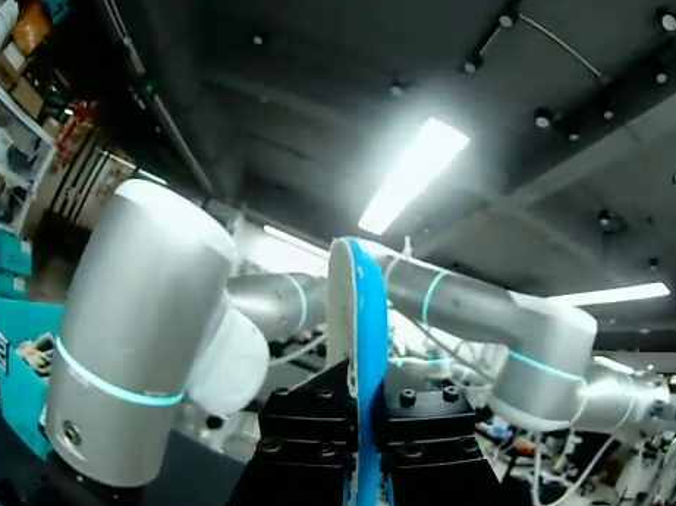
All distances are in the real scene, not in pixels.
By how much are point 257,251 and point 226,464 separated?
527.9 cm

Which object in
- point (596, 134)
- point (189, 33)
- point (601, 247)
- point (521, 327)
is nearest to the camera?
point (521, 327)

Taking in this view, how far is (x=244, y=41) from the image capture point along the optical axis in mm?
2430

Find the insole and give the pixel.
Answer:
[368, 377]

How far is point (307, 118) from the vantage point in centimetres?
324.1

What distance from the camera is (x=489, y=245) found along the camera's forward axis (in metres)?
4.260

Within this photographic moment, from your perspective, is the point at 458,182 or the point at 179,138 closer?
the point at 458,182

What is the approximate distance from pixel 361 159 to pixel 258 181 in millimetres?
2618

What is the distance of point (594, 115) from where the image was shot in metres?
1.513

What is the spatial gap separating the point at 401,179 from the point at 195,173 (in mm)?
3715

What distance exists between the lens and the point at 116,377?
125mm

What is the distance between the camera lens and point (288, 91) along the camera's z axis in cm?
291.1

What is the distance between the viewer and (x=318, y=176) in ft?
14.653

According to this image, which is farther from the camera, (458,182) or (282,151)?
(282,151)

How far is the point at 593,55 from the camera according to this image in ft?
3.879

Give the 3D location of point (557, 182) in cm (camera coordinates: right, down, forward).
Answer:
(190.3, -62.3, 216.7)

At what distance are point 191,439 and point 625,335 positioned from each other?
8.070 metres

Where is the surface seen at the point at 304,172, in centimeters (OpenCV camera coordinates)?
(-51.3, -119.8, 451.7)
